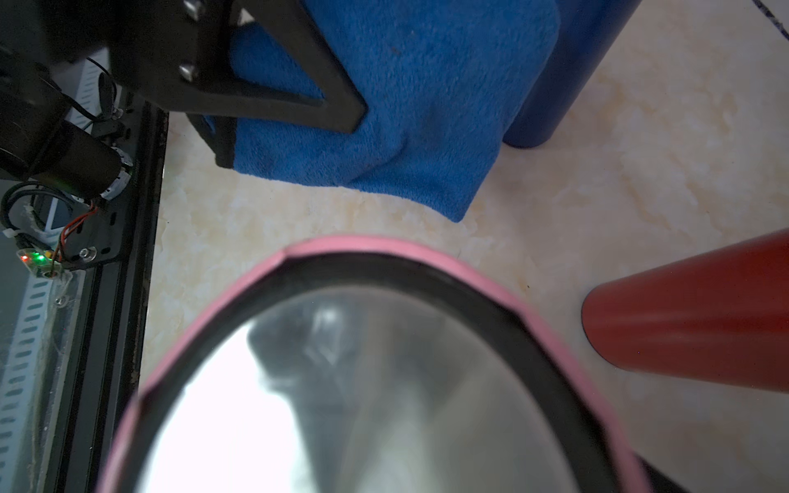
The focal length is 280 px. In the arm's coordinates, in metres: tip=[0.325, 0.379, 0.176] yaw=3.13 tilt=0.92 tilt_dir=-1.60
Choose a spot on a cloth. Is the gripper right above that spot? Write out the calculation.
Cloth: pixel (426, 107)
Where the gripper would land: (383, 387)
Offset right in the image: about 0.017 m
Offset up in the image: about 0.102 m
Image right, in the arm's axes = (cos(yaw), sin(yaw)) = (cos(3.13), sin(3.13)) = (-1.000, 0.012)
Image up, in the arm's axes = (-sin(yaw), cos(yaw)) = (-0.012, -1.000)
Move = offset right * image right + offset up * image up = 0.017 * (-1.000, 0.012) + 0.102 * (-0.012, -1.000) = (-0.018, -0.102) m
Goal = tip + move = (0.325, 0.379) + (-0.018, -0.102) = (0.307, 0.277) m
Length of the move = sqrt((-0.018)^2 + (-0.102)^2) = 0.104 m
Lined up (within 0.02 m)? 0.104 >= 0.02, so no
